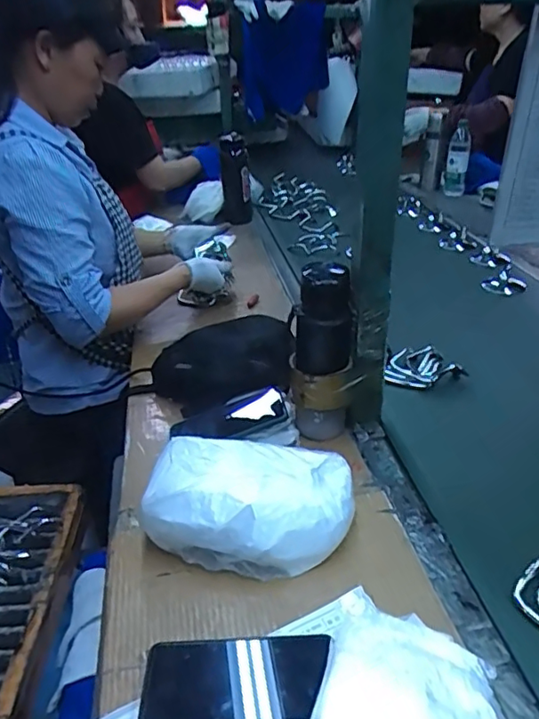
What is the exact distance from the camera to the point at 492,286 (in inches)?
46.33

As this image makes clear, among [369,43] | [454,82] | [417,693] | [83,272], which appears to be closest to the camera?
[417,693]

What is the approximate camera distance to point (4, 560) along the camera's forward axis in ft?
2.86

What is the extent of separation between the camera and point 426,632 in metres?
0.52

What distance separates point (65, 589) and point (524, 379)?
771 mm

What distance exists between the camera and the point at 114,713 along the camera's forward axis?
18.51 inches

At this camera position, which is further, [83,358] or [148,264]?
[148,264]

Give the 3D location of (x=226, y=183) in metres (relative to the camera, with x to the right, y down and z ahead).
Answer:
(-0.119, -0.484, 1.577)

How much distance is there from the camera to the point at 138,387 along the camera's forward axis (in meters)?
0.92

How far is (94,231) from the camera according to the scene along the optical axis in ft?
3.13

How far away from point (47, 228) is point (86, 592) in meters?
0.57

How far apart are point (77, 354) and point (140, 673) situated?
66.1 centimetres

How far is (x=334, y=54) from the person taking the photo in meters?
2.02

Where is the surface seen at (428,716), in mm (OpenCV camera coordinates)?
(120, 269, 432)

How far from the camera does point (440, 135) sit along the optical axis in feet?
5.63

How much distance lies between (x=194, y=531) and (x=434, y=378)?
1.554 ft

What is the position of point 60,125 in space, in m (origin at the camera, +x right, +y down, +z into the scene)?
(-0.363, -0.408, 0.998)

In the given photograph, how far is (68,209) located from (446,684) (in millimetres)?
807

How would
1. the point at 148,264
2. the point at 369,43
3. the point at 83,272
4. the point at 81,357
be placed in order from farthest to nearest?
1. the point at 148,264
2. the point at 81,357
3. the point at 83,272
4. the point at 369,43

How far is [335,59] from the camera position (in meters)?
2.04

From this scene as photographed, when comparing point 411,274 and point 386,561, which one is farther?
point 411,274

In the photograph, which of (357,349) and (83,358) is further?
(83,358)

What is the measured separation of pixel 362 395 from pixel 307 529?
9.05 inches
